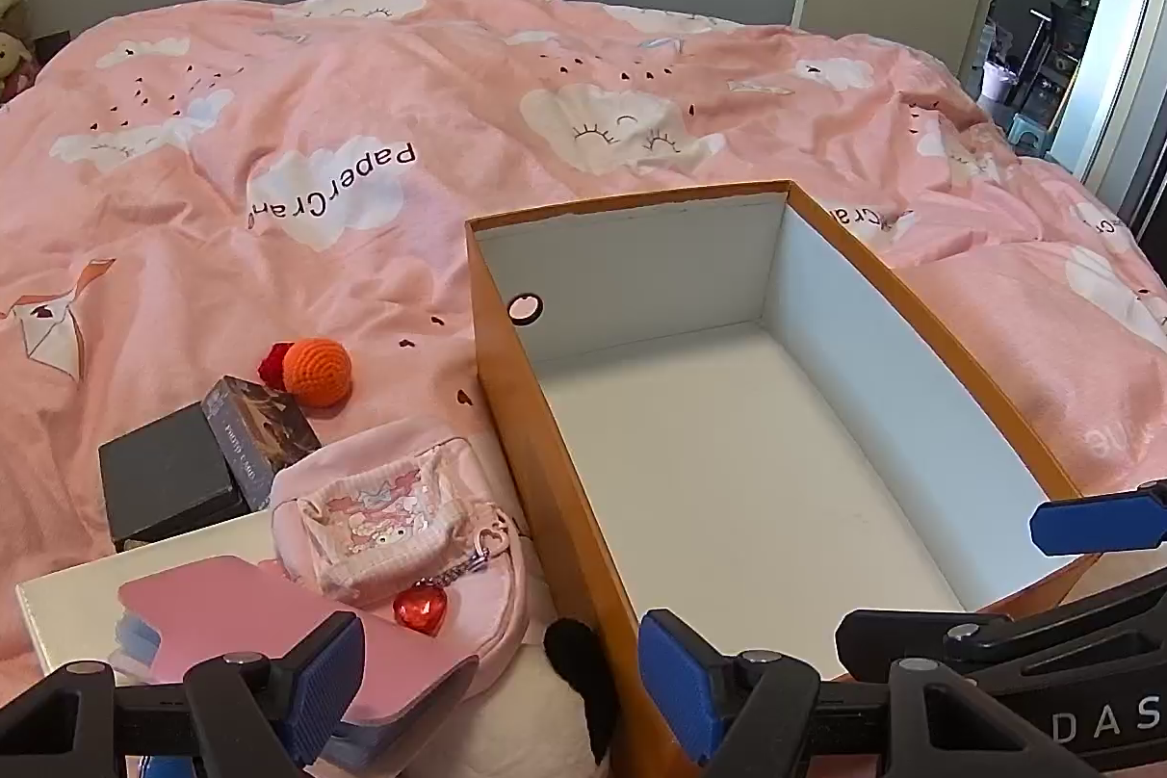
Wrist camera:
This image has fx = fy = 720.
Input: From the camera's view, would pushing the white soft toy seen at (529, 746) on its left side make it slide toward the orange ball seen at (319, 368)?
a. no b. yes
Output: a.
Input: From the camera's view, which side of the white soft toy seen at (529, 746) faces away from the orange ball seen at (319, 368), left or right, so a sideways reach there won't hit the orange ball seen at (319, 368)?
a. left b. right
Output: b.
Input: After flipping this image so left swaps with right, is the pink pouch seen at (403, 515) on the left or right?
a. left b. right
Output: b.
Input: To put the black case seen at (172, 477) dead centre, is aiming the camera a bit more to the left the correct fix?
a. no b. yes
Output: b.
